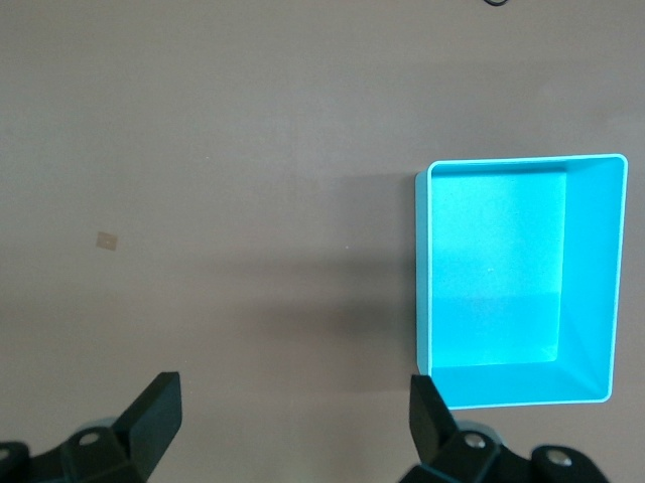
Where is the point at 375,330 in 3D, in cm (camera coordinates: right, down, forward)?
(7.6, 13.3, 59.2)

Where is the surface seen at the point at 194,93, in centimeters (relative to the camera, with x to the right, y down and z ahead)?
(-18.3, -21.0, 54.1)

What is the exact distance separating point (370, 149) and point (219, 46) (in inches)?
9.91

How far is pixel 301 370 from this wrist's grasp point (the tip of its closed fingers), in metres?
0.458

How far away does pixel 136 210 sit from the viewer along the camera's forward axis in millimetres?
563

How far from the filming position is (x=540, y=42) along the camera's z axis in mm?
536

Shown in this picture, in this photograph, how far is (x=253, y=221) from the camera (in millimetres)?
567

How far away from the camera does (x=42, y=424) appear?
0.608 m

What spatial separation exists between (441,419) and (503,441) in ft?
2.040

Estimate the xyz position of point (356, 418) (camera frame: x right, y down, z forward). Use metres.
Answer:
(0.049, 0.276, 0.612)

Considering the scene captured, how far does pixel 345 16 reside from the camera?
0.529 meters

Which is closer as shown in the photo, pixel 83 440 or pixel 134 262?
pixel 83 440

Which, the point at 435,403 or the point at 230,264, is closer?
the point at 435,403

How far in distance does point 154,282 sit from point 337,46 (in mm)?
428

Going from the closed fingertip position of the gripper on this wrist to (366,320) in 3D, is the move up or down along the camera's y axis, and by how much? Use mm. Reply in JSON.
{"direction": "down", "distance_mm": 57}

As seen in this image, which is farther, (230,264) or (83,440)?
(230,264)

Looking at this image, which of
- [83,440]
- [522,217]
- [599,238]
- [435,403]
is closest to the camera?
[83,440]

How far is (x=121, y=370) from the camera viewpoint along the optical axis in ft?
1.960

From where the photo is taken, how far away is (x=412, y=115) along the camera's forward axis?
0.548 m

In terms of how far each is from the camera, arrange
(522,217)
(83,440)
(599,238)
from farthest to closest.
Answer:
1. (522,217)
2. (599,238)
3. (83,440)

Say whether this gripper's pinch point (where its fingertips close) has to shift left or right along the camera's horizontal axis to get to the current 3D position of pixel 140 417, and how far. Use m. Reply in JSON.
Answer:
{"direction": "left", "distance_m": 0.045}

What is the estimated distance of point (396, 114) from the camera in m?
0.548

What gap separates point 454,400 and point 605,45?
1.751 ft

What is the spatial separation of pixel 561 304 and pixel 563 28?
394mm

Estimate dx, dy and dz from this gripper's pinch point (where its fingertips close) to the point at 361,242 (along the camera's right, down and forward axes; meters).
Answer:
(0.064, -0.061, 0.409)

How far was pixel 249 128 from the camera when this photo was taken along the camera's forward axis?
54.9 centimetres

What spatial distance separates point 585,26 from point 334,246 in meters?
0.462
